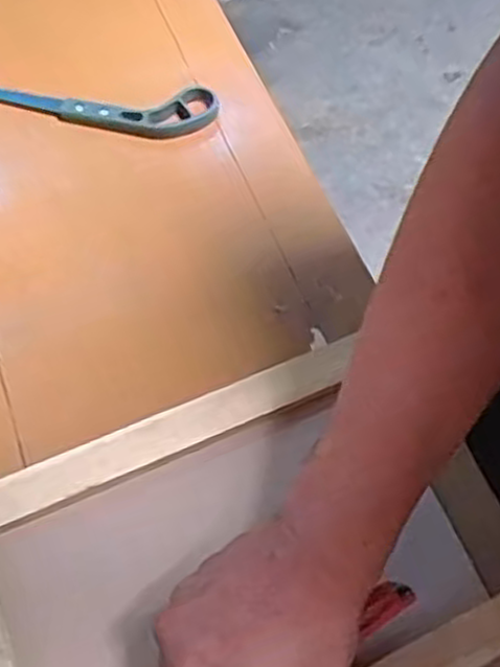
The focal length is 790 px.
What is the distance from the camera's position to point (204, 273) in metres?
0.565

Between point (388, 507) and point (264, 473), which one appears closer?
point (388, 507)

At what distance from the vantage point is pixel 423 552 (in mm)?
433

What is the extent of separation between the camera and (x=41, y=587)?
44.1 cm

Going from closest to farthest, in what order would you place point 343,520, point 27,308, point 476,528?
point 343,520, point 476,528, point 27,308

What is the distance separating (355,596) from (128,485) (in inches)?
6.60

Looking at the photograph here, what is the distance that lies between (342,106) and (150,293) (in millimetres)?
1288

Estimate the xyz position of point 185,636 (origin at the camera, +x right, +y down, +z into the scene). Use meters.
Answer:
(-0.027, 0.134, 0.356)

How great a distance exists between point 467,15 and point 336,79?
1.327ft

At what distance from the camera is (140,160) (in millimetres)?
595

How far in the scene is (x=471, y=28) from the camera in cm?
184.4

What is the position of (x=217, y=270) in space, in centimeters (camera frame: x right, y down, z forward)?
(-2.2, -4.5, 56.6)

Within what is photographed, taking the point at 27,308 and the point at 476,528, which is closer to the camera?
the point at 476,528

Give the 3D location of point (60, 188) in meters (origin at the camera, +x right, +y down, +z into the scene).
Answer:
(-0.130, -0.102, 0.568)

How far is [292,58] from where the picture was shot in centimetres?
179.2

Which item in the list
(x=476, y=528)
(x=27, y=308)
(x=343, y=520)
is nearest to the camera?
(x=343, y=520)

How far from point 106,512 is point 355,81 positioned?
150.6cm

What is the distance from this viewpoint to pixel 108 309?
549 mm

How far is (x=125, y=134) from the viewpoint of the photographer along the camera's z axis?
607 millimetres

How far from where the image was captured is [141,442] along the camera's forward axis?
0.470 metres

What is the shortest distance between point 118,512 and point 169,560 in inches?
1.57

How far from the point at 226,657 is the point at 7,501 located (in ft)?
0.566

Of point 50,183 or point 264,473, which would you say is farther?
point 50,183
